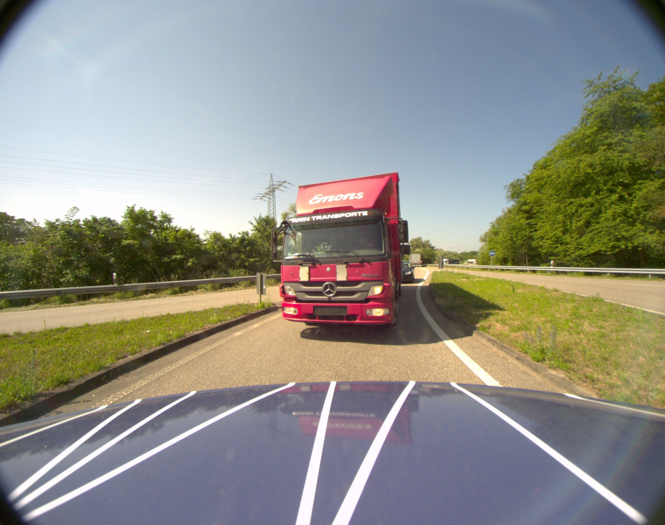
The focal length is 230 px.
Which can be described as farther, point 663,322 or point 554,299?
point 554,299

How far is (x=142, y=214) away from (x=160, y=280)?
5215mm

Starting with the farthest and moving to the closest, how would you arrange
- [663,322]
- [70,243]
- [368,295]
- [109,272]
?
[109,272], [70,243], [663,322], [368,295]

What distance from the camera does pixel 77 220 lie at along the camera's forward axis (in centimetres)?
1509

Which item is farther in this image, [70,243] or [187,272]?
[187,272]

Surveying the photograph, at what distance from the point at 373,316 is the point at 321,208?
7.84 feet

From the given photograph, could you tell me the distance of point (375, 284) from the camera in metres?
3.97

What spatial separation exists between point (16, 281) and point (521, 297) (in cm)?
2661

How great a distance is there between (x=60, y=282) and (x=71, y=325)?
15585mm

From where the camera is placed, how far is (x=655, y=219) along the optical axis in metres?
19.3

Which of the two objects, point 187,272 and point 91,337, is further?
point 187,272

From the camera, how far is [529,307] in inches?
266

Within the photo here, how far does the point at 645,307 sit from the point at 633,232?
62.0ft

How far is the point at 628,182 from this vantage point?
2027 cm

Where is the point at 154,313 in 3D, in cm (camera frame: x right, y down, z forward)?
(-652, 178, 851)

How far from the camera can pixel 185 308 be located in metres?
9.43

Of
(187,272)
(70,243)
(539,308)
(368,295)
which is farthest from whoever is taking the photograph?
(187,272)

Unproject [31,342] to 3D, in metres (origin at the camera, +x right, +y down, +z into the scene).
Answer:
(-6.63, 1.69, 5.12)

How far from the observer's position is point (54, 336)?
5.45 m

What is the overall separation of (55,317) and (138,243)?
8421mm

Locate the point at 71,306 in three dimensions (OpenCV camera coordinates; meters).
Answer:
(-11.67, 1.83, 10.38)

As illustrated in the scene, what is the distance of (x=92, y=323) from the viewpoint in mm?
7299

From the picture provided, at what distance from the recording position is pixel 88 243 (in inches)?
627
